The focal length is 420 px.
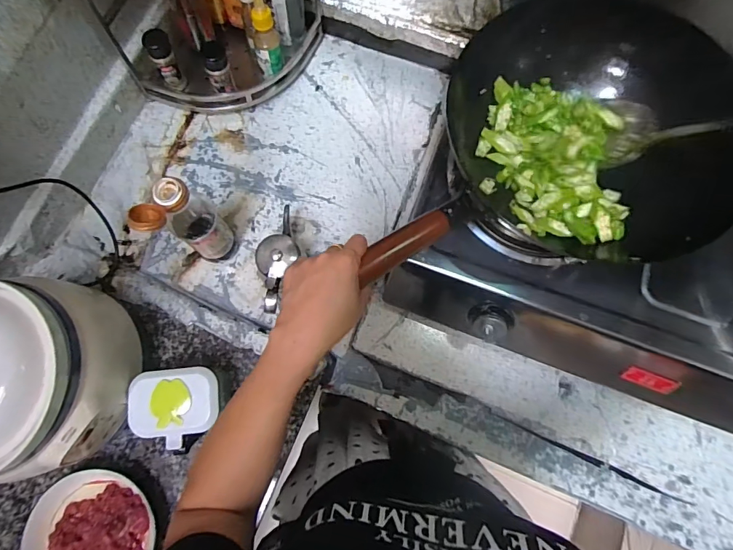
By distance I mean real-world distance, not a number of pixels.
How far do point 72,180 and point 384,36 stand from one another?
560mm

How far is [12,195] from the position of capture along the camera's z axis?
1.814ft

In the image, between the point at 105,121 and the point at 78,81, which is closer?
the point at 78,81

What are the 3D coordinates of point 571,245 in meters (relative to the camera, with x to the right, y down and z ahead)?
(0.227, -0.035, 0.504)

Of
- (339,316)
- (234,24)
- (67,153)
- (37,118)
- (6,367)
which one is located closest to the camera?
(339,316)

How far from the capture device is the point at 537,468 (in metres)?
0.641

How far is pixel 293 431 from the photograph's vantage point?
2.015ft

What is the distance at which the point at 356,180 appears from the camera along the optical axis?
710 millimetres

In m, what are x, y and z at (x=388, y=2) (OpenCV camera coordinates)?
(0.034, -0.446, 0.677)

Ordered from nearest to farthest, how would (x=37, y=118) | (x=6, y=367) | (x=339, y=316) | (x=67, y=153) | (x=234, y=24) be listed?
(x=339, y=316), (x=6, y=367), (x=37, y=118), (x=67, y=153), (x=234, y=24)

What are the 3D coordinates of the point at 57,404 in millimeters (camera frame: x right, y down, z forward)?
(-327, 137, 424)

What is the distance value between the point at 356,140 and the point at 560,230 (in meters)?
0.367

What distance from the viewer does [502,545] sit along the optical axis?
30.0 cm

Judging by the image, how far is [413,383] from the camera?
2.146ft

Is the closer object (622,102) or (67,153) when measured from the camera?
(622,102)

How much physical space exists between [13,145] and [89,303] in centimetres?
23.3

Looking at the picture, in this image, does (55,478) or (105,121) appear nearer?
(55,478)

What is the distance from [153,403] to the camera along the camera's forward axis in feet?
1.705

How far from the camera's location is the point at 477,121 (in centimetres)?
53.4

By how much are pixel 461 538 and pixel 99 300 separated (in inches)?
21.86

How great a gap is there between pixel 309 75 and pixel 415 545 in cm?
71.1

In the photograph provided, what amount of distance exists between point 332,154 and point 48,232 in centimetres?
46.9

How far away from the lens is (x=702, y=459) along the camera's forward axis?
0.639m
